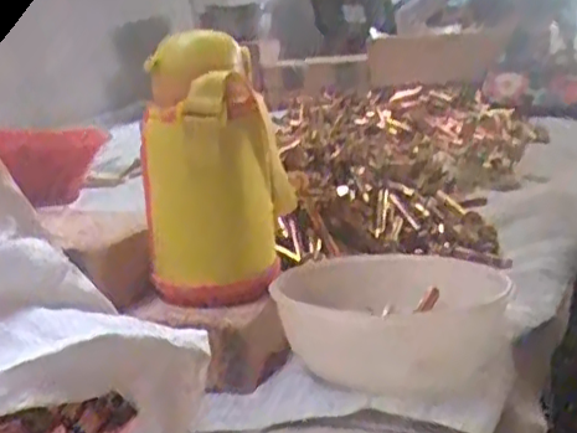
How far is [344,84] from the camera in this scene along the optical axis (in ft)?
4.13

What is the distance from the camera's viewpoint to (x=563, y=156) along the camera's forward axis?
79.9 cm

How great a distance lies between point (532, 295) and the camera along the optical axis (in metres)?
0.59

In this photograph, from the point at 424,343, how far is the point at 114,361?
0.19 m

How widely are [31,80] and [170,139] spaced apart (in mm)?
702

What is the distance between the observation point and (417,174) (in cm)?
88.4

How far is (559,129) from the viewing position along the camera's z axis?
93.3 centimetres

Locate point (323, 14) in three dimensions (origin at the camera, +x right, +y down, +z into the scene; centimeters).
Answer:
(8.3, -48.4, 181.4)

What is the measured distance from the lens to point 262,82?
127.3cm

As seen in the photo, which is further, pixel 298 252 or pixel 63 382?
pixel 298 252

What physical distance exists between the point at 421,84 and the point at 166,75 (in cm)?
65.7

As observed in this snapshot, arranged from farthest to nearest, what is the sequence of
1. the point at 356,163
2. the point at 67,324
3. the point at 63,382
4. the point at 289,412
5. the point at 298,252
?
the point at 356,163 → the point at 298,252 → the point at 289,412 → the point at 67,324 → the point at 63,382

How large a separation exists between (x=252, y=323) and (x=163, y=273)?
8.7 cm

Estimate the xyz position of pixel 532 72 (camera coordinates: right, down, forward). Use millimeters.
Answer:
(329, -194, 1021)

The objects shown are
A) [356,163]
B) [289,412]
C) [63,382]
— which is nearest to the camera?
[63,382]

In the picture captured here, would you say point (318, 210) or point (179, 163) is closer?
point (179, 163)

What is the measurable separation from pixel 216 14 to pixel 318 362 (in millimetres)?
897

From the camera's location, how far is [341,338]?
46.9cm

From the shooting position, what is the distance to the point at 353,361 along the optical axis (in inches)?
18.44

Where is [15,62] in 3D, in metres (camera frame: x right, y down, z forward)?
(-0.403, -0.227, 1.119)

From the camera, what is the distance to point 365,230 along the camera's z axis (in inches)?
25.93

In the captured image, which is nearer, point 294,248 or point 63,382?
point 63,382
